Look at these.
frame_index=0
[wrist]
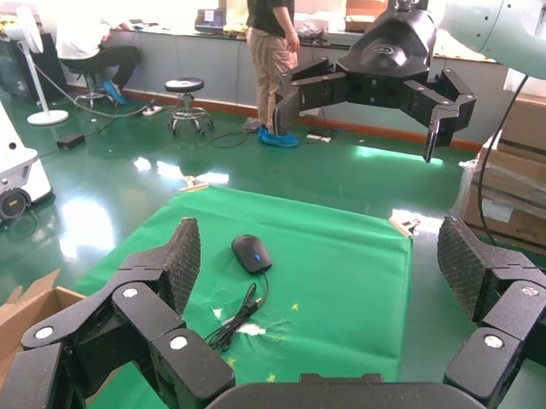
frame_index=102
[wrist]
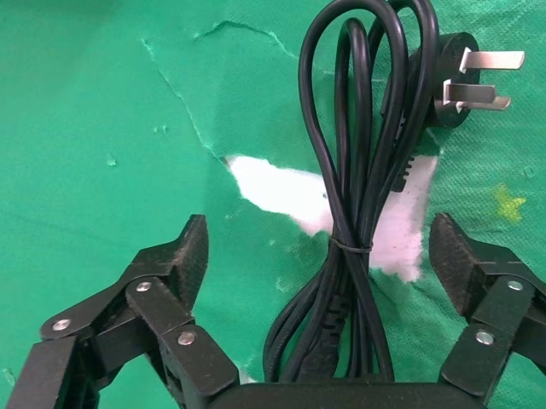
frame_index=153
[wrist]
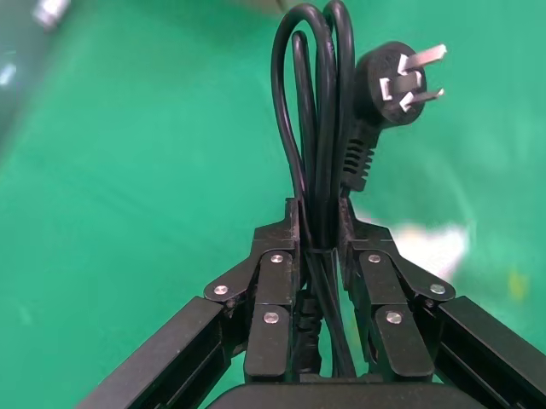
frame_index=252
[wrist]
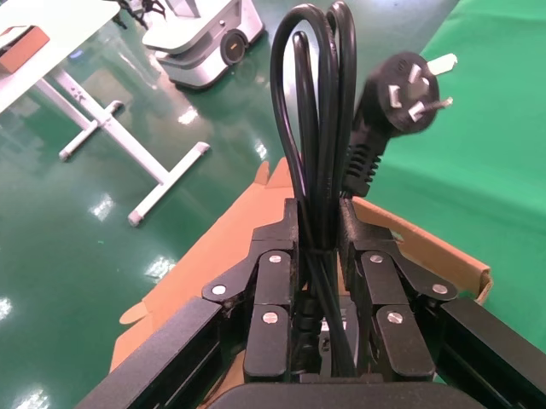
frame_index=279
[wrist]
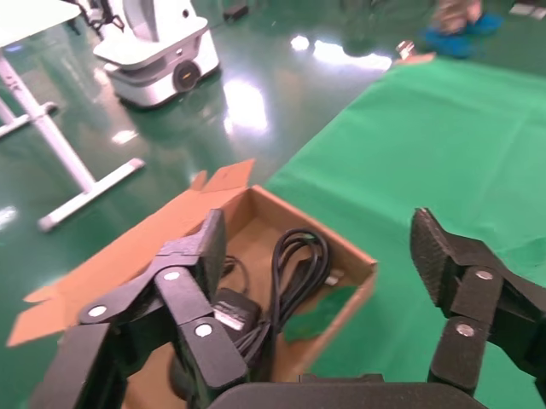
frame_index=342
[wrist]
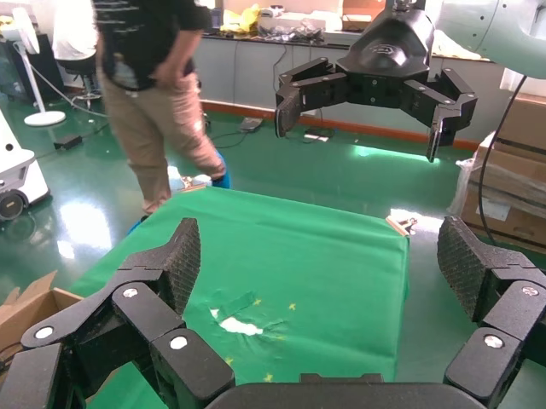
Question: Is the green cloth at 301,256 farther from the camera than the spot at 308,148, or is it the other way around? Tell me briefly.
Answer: That would be the spot at 308,148.

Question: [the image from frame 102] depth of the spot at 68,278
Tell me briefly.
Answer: I'd say 33 cm.

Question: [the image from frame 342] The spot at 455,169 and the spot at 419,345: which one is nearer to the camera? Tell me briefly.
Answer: That would be the spot at 419,345.

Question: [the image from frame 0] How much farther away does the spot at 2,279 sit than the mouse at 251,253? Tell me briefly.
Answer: Estimated 108 cm.

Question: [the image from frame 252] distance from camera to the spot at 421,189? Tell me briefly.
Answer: The camera is 38 cm from the spot at 421,189.

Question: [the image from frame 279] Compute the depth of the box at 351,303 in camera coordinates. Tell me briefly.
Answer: 33 cm or so.

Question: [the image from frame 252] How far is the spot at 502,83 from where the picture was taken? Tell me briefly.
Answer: Roughly 40 cm.

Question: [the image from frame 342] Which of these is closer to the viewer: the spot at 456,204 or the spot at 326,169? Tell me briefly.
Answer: It looks like the spot at 456,204 is nearer.

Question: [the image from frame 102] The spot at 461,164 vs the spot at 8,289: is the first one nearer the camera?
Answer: yep

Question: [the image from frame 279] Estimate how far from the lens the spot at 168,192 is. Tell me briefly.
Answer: It's 165 cm away.

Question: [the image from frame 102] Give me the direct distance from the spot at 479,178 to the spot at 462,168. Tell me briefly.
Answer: It comes to 1 cm.

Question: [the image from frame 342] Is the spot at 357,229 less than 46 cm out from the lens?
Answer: nope

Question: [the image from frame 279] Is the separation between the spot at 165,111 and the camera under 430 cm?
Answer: yep

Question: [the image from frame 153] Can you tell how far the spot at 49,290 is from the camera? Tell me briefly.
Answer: Roughly 40 cm.

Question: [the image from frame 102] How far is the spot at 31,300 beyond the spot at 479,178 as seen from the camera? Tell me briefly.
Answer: by 13 cm

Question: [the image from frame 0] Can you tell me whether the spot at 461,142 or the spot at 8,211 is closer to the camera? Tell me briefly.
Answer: The spot at 8,211 is closer.

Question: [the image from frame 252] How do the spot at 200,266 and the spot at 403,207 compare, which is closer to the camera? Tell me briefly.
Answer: the spot at 403,207

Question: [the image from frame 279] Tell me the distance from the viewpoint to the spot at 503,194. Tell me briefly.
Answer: The camera is 43 cm from the spot at 503,194.

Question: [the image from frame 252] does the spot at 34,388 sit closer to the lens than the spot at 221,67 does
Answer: yep

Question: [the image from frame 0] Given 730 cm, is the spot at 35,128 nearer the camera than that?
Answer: yep

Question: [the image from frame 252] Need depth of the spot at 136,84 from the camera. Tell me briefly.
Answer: It's 239 cm away.

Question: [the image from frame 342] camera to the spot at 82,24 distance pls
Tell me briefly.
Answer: It's 360 cm away.

